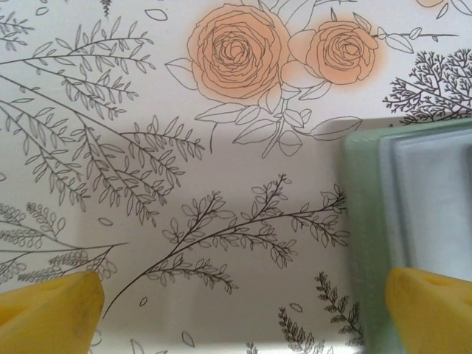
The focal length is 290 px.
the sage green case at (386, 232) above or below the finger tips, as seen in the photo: above
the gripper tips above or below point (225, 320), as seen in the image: above
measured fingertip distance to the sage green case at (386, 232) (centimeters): 5.3
